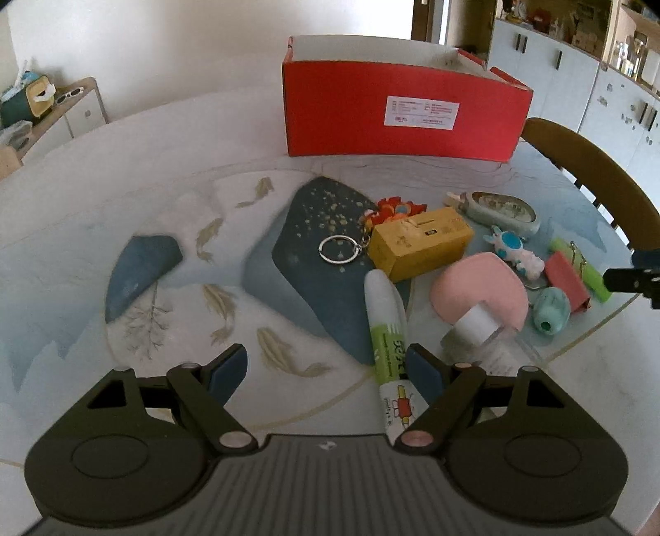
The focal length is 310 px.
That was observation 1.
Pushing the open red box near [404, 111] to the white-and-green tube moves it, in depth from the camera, closer
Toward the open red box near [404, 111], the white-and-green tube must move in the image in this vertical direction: up.
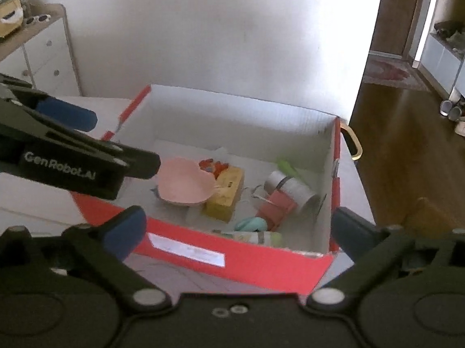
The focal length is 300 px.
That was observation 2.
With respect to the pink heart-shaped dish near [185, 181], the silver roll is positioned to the right in the frame.
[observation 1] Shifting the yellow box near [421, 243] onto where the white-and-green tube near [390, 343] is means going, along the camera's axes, 1.1 in left, 2.3 in down and 1.2 in back.
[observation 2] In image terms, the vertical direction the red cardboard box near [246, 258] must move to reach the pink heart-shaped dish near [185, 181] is up.
